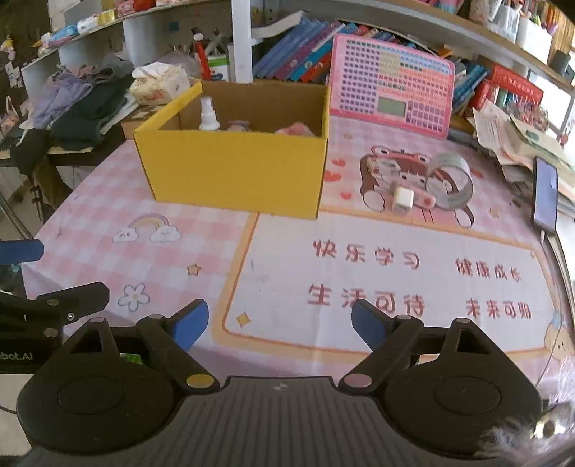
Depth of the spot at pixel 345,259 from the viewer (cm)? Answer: 31.0 cm
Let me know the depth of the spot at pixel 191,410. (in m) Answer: 0.043 m
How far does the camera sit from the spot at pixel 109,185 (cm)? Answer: 40.7 cm
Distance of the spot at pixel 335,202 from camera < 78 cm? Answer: yes
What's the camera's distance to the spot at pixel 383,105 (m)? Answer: 0.550 m
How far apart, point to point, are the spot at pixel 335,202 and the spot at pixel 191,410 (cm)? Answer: 35.9 cm
